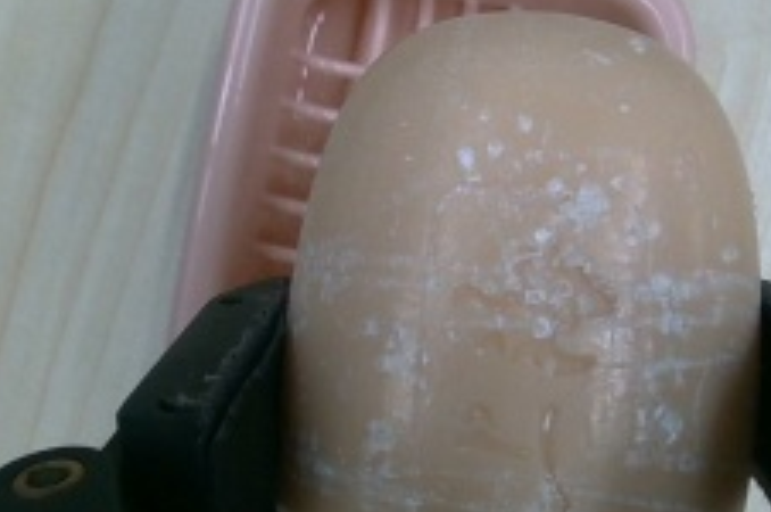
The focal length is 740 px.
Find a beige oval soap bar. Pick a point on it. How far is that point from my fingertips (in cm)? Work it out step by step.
Where the fingertips would meet: at (510, 332), depth ≈ 11.4 cm
Beige oval soap bar: at (523, 360), depth ≈ 7.3 cm
Ahead = object depth - fingertip depth = 7.3 - 11.4 = -4.1 cm
Right of the fingertips ≈ -0.2 cm
Down from the fingertips ≈ 0.0 cm
Total distance = sqrt(ahead^2 + right^2 + down^2) = sqrt((-4.1)^2 + (-0.2)^2 + 0.0^2) = 4.1 cm
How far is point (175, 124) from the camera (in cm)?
16.8
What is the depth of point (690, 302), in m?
0.076
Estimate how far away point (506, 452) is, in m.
0.073
